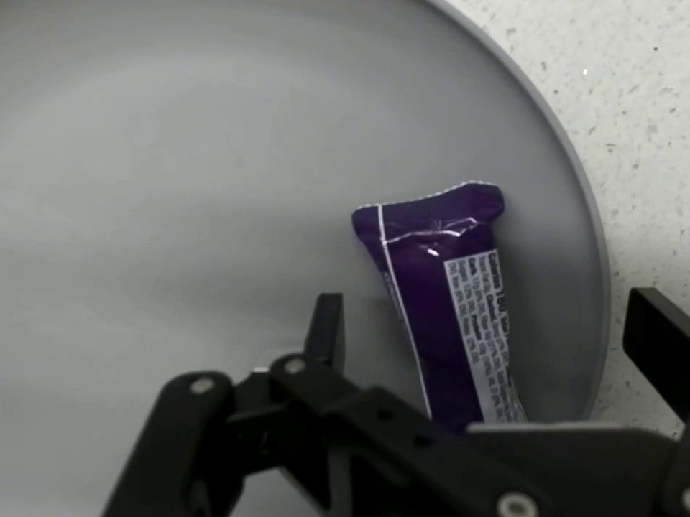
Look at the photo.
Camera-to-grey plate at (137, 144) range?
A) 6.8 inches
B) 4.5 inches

A

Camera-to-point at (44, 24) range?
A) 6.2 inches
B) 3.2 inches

A

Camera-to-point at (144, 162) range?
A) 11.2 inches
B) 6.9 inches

B

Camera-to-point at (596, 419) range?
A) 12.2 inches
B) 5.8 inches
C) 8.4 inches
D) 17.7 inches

C

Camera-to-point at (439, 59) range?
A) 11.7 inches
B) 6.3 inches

B

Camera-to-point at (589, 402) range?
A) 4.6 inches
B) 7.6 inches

B

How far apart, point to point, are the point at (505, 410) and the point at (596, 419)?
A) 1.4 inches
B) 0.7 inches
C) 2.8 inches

C

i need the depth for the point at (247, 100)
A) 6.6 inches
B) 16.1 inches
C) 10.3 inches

A

